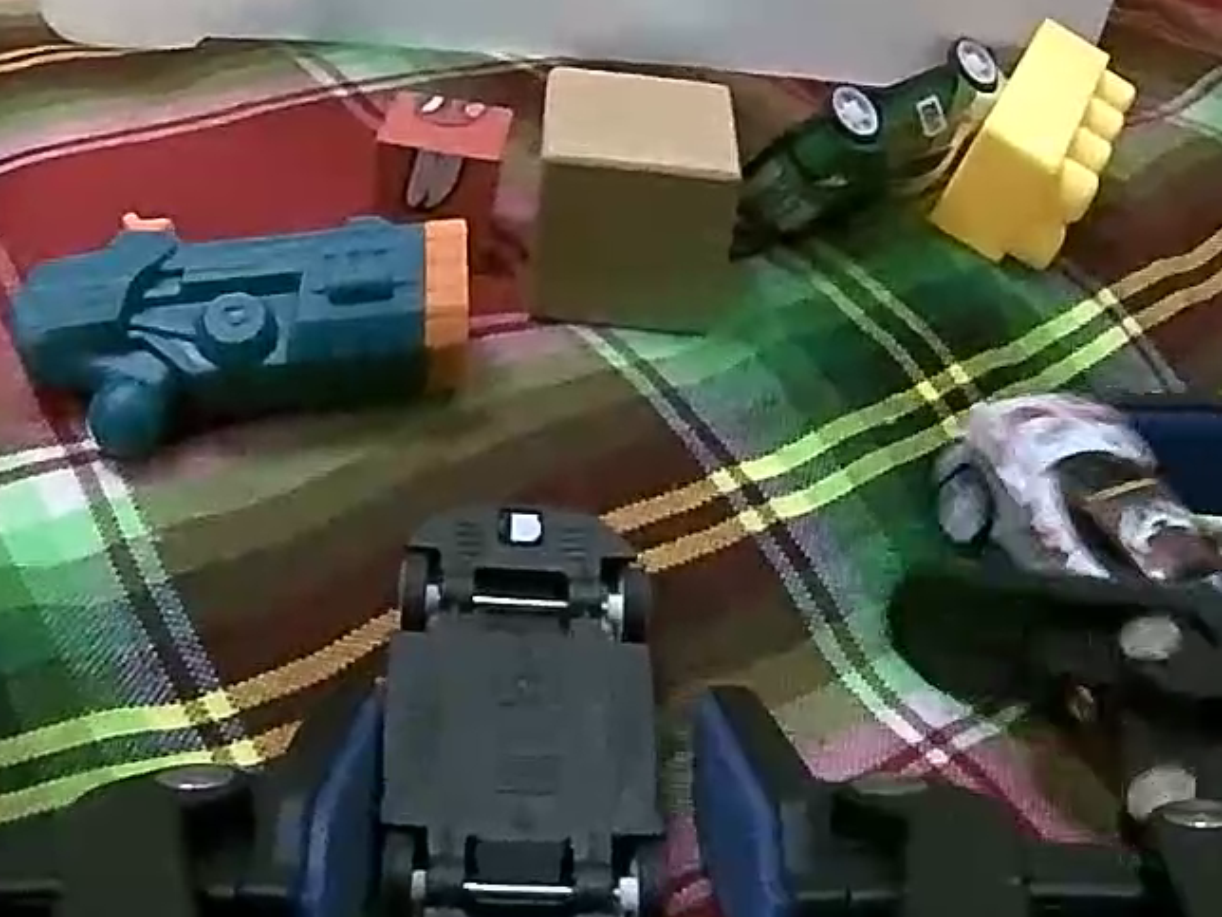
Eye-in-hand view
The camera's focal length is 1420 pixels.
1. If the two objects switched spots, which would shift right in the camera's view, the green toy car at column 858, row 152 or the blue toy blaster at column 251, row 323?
The blue toy blaster.
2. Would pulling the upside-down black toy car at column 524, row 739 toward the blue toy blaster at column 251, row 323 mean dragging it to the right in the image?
No.
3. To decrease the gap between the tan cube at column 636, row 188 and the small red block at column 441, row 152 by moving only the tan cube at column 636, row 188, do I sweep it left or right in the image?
Left.
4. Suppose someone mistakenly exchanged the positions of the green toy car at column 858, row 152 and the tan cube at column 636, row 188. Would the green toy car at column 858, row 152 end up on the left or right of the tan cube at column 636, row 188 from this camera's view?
Left.
